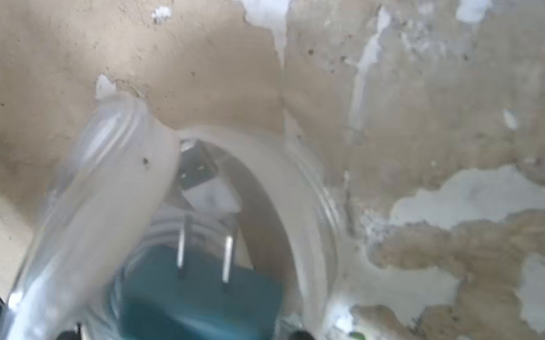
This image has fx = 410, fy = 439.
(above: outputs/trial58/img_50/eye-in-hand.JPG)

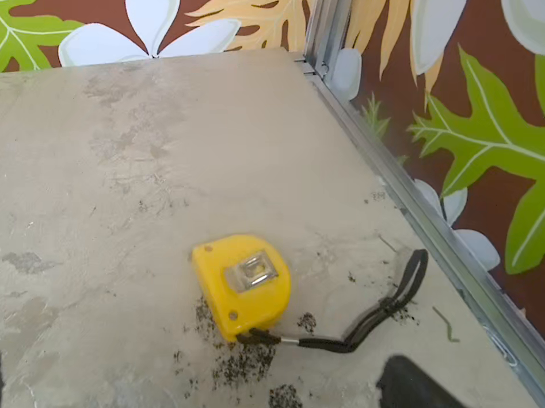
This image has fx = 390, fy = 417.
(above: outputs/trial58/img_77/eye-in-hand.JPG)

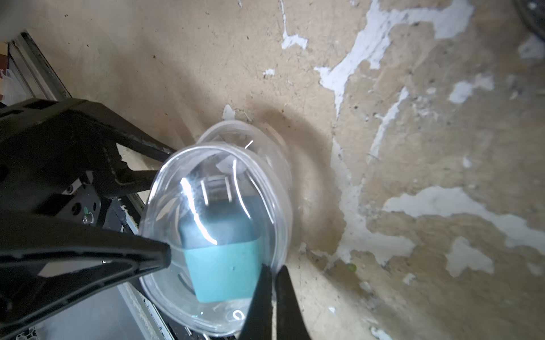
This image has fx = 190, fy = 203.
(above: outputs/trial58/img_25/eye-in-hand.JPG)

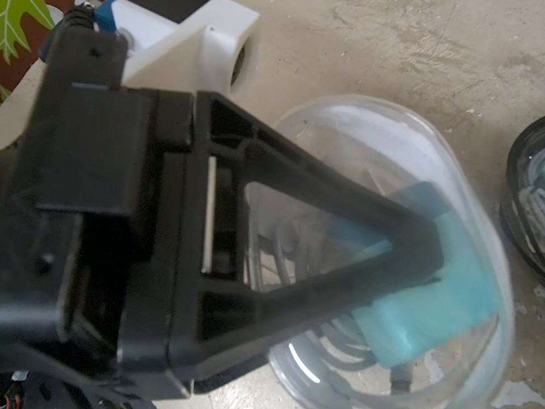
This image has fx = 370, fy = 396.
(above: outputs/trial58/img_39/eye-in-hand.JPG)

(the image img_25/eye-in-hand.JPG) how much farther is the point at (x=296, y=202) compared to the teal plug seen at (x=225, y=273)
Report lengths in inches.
~0.9 in
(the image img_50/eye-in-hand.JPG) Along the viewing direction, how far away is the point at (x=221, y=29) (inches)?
~5.1 in
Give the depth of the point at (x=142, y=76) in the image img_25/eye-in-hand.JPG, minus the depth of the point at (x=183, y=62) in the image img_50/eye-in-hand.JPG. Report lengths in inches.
1.5 in
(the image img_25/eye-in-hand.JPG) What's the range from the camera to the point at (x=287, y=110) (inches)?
~4.4 in
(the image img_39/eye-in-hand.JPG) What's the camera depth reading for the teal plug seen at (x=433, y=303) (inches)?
~4.2 in
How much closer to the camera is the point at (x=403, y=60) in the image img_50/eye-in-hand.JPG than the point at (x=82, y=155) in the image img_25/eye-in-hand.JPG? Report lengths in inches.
0.8 in
